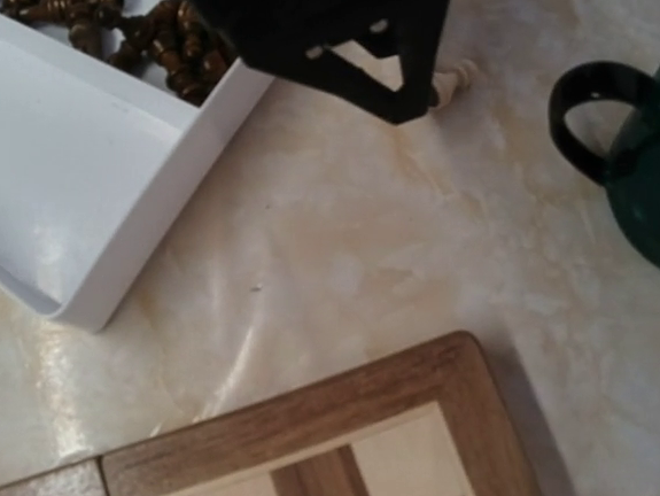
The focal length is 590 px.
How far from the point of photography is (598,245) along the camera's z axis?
235 mm

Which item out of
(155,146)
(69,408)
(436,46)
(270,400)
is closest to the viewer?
(436,46)

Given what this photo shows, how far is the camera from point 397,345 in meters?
0.229

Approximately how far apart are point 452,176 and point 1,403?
0.222 metres

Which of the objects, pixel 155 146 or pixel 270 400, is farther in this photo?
pixel 155 146

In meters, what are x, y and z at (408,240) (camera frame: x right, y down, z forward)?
(0.032, -0.003, 0.242)

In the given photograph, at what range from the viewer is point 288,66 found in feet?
0.563

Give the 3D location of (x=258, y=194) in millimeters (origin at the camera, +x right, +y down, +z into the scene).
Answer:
(-31, -23, 254)

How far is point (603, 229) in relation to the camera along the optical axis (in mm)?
237

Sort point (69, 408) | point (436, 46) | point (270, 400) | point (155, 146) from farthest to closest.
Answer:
point (155, 146) → point (69, 408) → point (270, 400) → point (436, 46)

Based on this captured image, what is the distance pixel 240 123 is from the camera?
262 mm

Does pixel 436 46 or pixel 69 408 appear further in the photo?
pixel 69 408

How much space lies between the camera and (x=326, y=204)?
25.0 cm

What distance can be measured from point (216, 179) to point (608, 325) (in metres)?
0.179

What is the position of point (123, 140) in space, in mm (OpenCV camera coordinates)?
(-98, -50, 266)

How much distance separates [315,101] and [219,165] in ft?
0.174

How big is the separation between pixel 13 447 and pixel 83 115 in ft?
0.519

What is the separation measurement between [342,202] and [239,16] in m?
0.116

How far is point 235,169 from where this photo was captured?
0.259 meters

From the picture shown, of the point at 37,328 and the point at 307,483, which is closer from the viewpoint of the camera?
the point at 307,483

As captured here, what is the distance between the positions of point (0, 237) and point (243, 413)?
15.1 cm

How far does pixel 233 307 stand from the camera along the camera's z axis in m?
0.239

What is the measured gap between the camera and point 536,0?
27.7 centimetres
